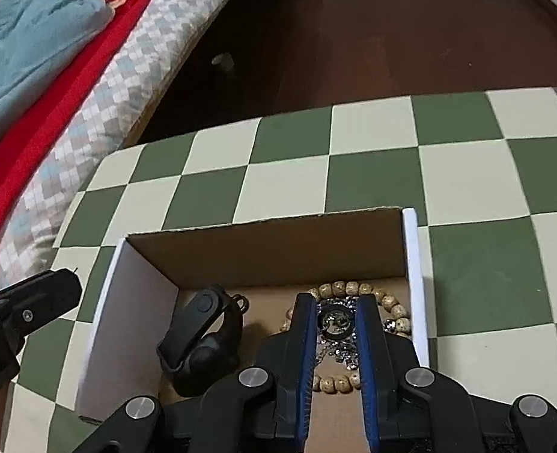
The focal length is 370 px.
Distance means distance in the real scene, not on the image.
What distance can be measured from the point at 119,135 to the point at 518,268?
53.7cm

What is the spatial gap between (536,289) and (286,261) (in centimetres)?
15.3

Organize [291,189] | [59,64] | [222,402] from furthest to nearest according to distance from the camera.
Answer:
[59,64] → [291,189] → [222,402]

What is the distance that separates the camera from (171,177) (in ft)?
1.154

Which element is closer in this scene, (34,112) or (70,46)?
(34,112)

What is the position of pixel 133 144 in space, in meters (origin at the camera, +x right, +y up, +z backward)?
(-0.244, 0.131, -0.574)

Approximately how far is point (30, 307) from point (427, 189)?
9.79 inches

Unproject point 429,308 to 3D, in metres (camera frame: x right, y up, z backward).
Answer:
(0.087, -0.049, -0.201)

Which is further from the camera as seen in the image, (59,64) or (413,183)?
(59,64)

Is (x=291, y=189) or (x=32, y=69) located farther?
(x=32, y=69)

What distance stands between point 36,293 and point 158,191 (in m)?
0.228

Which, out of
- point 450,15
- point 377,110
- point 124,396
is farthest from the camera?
point 450,15

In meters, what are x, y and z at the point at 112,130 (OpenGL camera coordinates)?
(-0.256, 0.140, -0.512)

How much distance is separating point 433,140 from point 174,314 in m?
0.238

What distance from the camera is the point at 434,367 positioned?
0.593 ft

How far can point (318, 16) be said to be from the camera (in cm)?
142.8

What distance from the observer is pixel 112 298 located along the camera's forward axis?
201 millimetres

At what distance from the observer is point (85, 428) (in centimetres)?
22.6

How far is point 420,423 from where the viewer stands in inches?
2.55

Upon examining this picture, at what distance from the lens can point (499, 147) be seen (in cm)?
24.6

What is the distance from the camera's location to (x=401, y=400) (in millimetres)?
72

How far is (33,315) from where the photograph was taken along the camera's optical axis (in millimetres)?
123

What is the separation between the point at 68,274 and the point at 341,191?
0.195m
